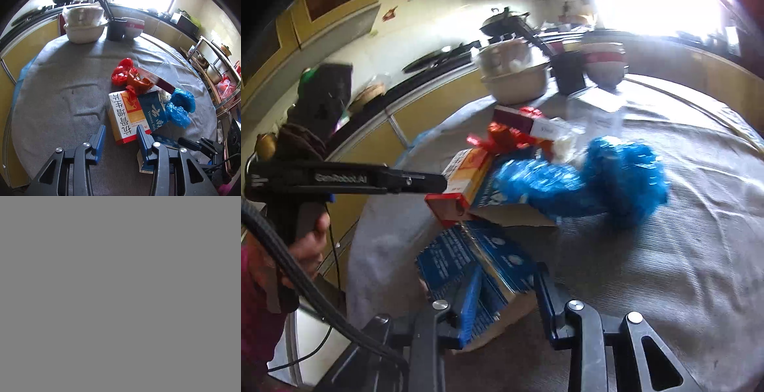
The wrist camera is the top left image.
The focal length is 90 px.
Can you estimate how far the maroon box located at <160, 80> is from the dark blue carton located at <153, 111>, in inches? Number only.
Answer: 2.2
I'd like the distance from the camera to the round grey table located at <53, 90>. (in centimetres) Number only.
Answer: 17.4
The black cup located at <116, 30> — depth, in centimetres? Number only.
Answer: 29.6
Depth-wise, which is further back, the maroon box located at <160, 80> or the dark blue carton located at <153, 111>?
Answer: dark blue carton
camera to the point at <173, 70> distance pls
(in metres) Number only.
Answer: 0.191
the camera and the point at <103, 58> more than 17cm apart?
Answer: Yes
